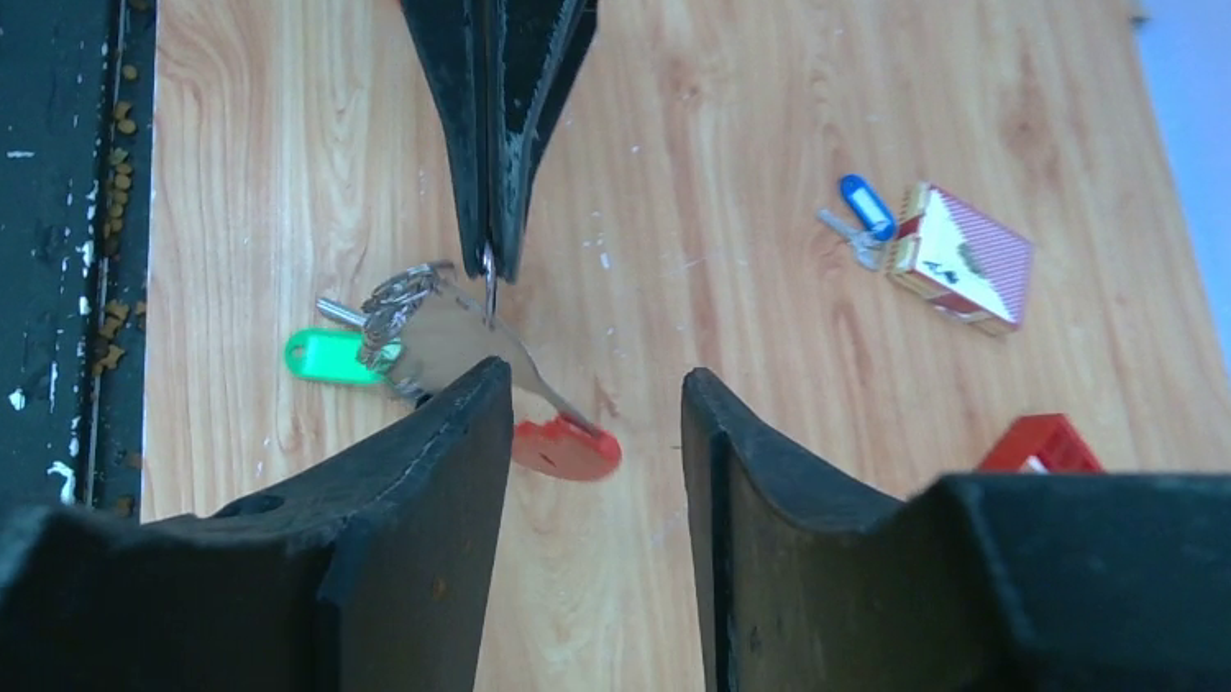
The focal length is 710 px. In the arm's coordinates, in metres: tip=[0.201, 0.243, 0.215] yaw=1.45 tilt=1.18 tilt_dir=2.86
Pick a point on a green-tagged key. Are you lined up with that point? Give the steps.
Green-tagged key: pixel (324, 348)
Going straight down, the gripper lands at: (455, 440)
Offset right in the picture ≈ -0.061 m
Offset up in the picture ≈ 0.038 m
Picture right, in the arm's axes = (cos(yaw), sin(yaw)) = (cos(1.45), sin(1.45)) = (0.121, 0.993)
Picture up, in the arm's axes = (-sin(yaw), cos(yaw)) = (-0.993, 0.121)
Move = offset right * picture right + offset up * picture up = -0.061 * (0.121, 0.993) + 0.038 * (-0.993, 0.121) = (-0.045, -0.056) m
Target = tip + move = (0.201, 0.243) + (-0.045, -0.056) = (0.156, 0.187) m
Distance to move = sqrt((-0.045)^2 + (-0.056)^2) = 0.072 m
Lined up (within 0.02 m)? 0.072 >= 0.02, so no
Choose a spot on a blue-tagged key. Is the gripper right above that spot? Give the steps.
Blue-tagged key: pixel (878, 223)
Going straight down, the gripper lands at: (455, 440)
Offset right in the picture ≈ 0.251 m
Offset up in the picture ≈ 0.138 m
Picture right, in the arm's axes = (cos(yaw), sin(yaw)) = (cos(1.45), sin(1.45)) = (0.121, 0.993)
Picture up, in the arm's axes = (-sin(yaw), cos(yaw)) = (-0.993, 0.121)
Move = offset right * picture right + offset up * picture up = 0.251 * (0.121, 0.993) + 0.138 * (-0.993, 0.121) = (-0.107, 0.266) m
Target = tip + move = (0.201, 0.243) + (-0.107, 0.266) = (0.094, 0.509) m
Distance to move = sqrt((-0.107)^2 + 0.266^2) = 0.287 m
Lined up (within 0.02 m)? 0.287 >= 0.02, so no
